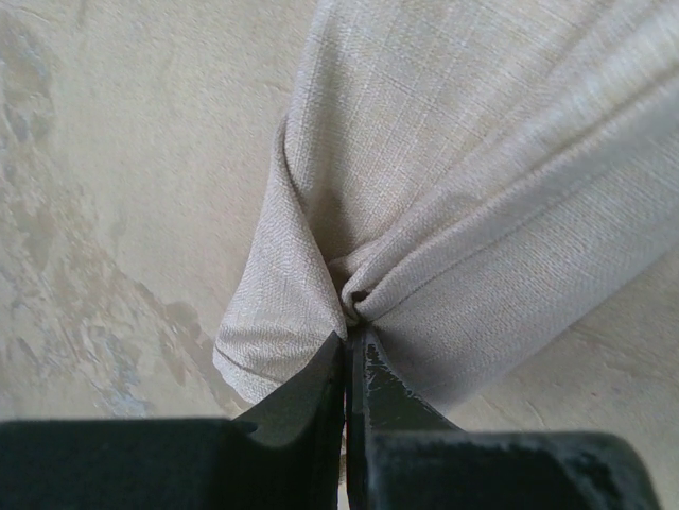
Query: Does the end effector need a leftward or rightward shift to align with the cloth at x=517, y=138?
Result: With the gripper as reference, the cloth at x=517, y=138 sits to the right.
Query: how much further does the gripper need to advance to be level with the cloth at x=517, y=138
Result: The cloth at x=517, y=138 lies ahead of the gripper tips, along the gripper axis, by 0.013m.
